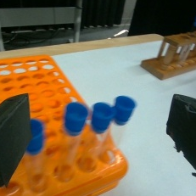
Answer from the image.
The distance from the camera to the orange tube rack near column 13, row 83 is 248 millimeters.
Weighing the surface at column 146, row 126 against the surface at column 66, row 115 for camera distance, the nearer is the surface at column 66, row 115.
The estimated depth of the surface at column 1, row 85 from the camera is 241 millimeters.
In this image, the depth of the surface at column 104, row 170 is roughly 170 millimeters.
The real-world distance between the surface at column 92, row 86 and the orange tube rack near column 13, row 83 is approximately 152 millimeters.
